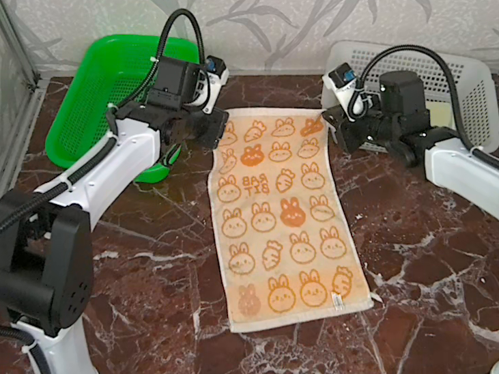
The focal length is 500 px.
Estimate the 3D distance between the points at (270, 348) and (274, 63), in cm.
67.8
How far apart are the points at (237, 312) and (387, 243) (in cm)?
31.5
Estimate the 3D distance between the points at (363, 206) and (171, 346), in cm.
44.7
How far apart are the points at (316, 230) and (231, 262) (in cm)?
17.7
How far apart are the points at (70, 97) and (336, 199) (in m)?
0.597
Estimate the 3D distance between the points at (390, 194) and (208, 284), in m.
0.410
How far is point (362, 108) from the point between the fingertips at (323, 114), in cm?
12.0
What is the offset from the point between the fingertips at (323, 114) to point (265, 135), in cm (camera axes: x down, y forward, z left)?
4.1, 2.8, 11.0
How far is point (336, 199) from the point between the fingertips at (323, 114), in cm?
18.5
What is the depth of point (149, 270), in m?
0.926
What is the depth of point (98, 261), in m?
0.931
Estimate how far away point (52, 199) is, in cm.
50.6
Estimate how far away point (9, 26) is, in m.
1.128
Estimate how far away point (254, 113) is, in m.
0.946
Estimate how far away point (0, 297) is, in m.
0.502
